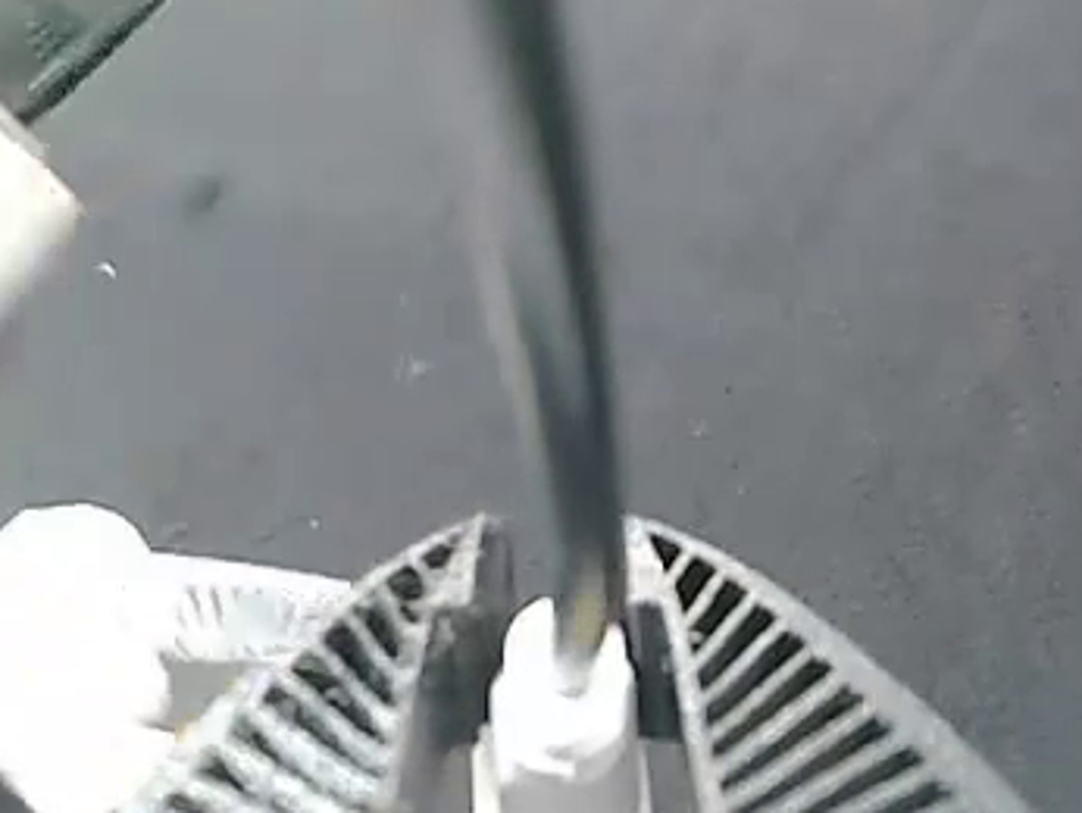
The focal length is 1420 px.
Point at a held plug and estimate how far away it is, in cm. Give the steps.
Position in the image: (567, 786)
Endpoints: (472, 767), (644, 760)
Size in pixels = √((644 - 472)² + (767 - 760)²) = 172 px
Physical size ≈ 1.4 cm
Depth = focal length × physical size / size in pixels = 1420 × 1.4 / 172 = 11.6 cm
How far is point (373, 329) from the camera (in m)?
0.410
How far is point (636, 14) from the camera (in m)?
0.459
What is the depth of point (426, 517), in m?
0.347
